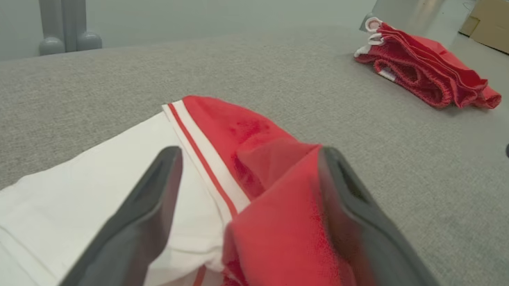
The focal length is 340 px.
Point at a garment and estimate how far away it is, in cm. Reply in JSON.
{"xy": [407, 58], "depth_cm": 40.2}
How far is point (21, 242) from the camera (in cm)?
15.6
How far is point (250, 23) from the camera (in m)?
0.844
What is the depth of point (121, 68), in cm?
31.3
